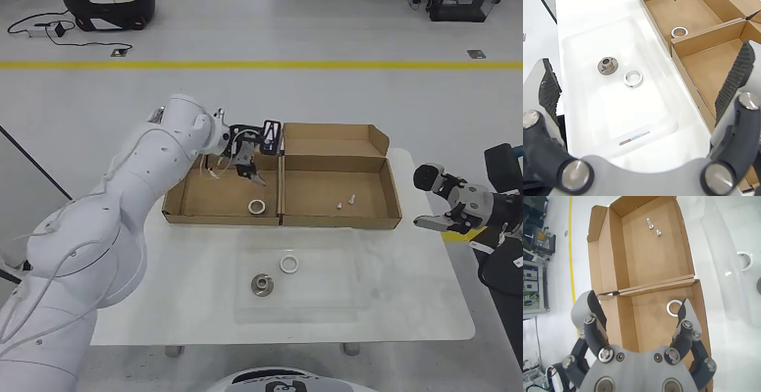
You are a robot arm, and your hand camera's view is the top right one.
From the camera's point of view, which is nearer: the spot at pixel (567, 1) or the spot at pixel (605, 56)? the spot at pixel (605, 56)
the spot at pixel (745, 118) vs the spot at pixel (692, 54), which is further away the spot at pixel (692, 54)
What's the camera depth reading for the spot at pixel (569, 122)? No need to be exact. about 47 centimeters
